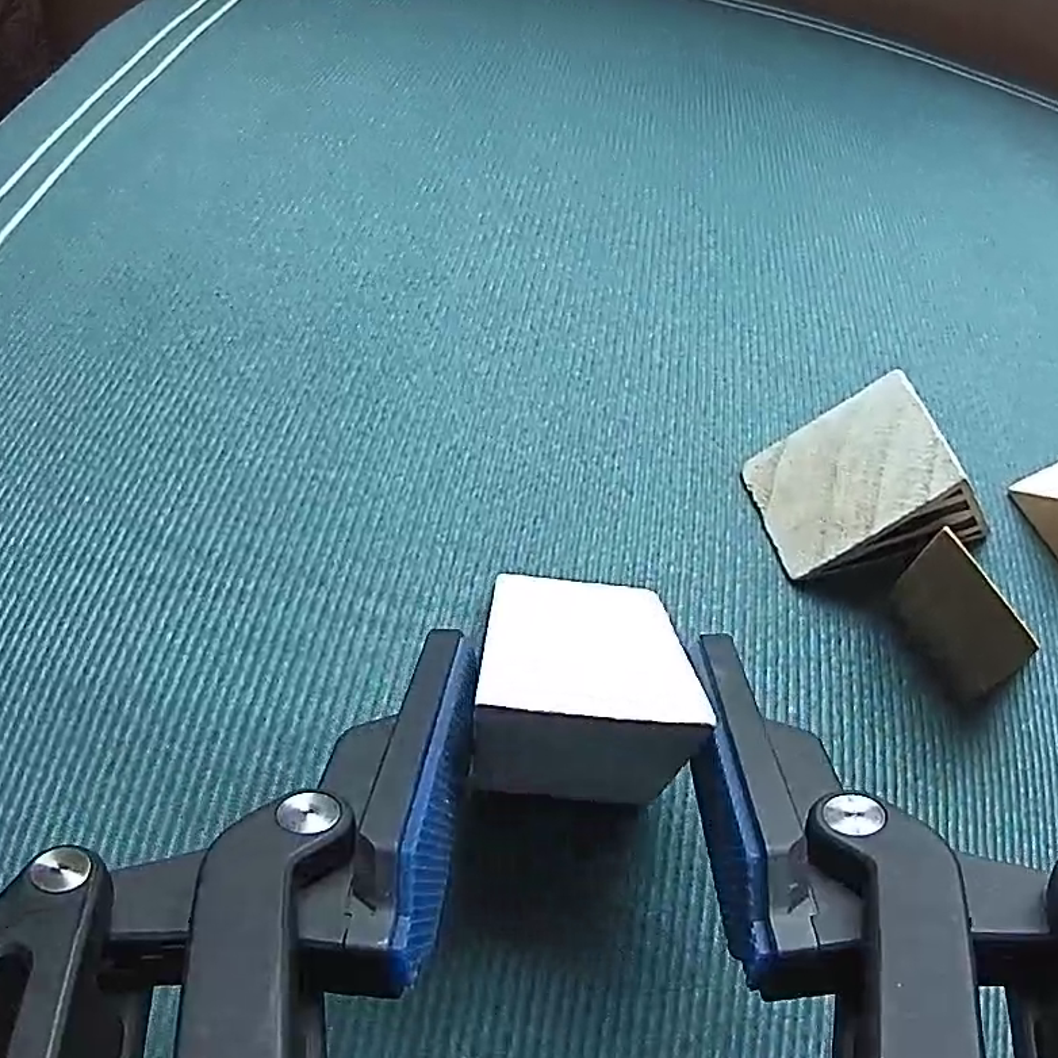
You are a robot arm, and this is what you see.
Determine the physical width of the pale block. 1.2 inches.
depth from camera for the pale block 4.0 inches.
